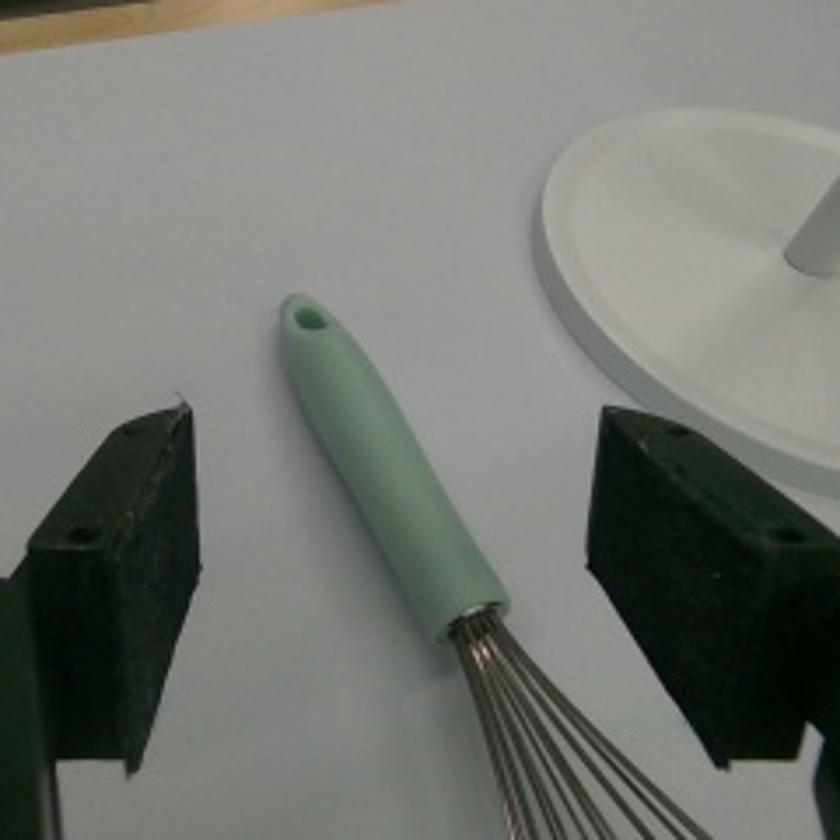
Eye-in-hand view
To grasp the whisk handle at (446, 575), what opening width is needed?
roughly 2.2 cm
What's the camera depth reading for the whisk handle at (446, 575)?
roughly 17.7 cm
